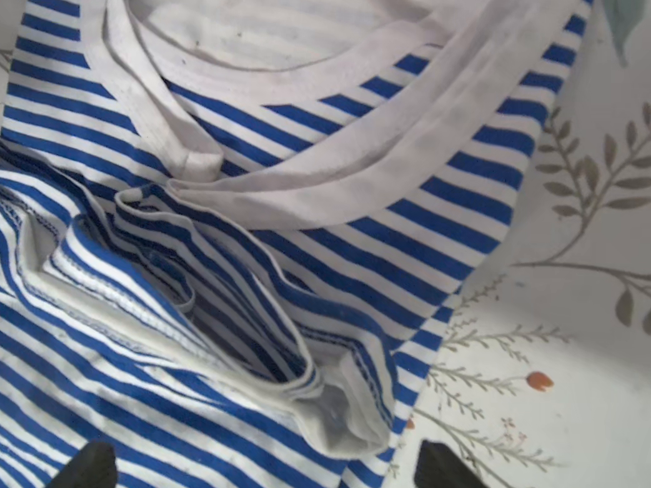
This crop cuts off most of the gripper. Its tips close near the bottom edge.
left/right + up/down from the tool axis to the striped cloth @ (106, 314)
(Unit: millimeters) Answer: 54 millimeters left; 2 millimeters up.
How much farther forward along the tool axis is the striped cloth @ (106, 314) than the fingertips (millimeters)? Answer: 51 millimeters.
